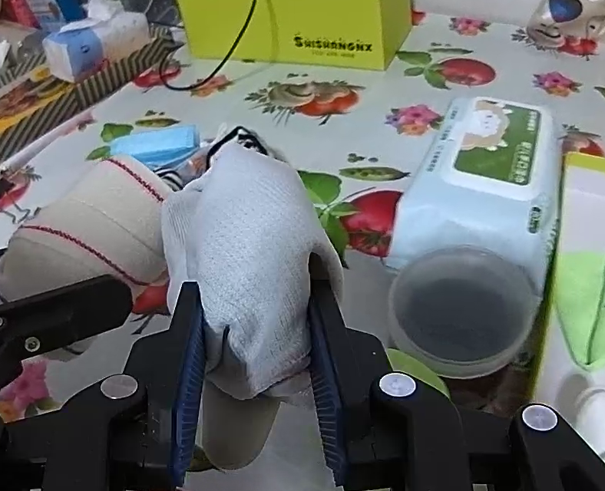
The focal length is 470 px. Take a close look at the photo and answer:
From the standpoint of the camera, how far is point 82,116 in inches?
19.21

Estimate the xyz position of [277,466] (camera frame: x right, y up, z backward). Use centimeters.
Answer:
(-1.0, -10.9, -21.3)

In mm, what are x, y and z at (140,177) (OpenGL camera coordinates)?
(-63, 26, -177)

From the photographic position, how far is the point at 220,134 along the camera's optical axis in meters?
0.42

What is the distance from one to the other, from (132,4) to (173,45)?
0.400 ft

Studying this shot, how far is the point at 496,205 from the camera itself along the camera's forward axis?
0.24m

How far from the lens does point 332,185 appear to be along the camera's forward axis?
0.35 m

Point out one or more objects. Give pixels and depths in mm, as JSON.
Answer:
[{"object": "white sock", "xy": [252, 265], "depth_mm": 115}]

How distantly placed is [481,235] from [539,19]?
0.42 m

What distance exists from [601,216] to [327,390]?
0.948 feet

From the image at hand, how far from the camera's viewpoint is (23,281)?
0.16 metres

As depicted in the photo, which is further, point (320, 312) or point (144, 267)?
point (144, 267)

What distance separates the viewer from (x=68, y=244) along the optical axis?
16.0 cm

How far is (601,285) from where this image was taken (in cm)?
24.2

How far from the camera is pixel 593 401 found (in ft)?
0.55

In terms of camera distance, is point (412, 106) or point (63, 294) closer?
point (63, 294)

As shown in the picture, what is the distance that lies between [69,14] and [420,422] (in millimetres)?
787

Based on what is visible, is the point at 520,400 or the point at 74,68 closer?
the point at 520,400
